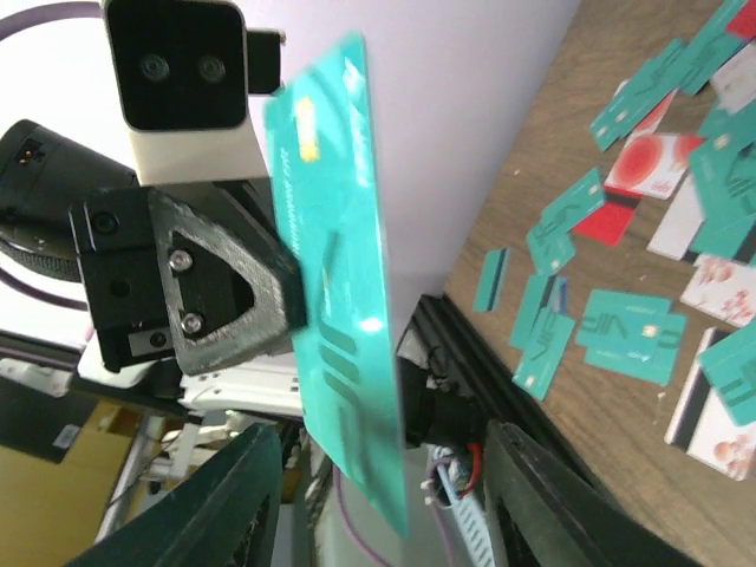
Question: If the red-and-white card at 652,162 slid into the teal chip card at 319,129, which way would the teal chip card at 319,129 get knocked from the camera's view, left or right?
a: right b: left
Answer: b

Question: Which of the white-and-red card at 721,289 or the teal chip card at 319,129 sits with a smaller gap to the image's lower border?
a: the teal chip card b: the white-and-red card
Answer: b

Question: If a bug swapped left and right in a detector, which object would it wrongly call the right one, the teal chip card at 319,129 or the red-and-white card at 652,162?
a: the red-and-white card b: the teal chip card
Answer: b

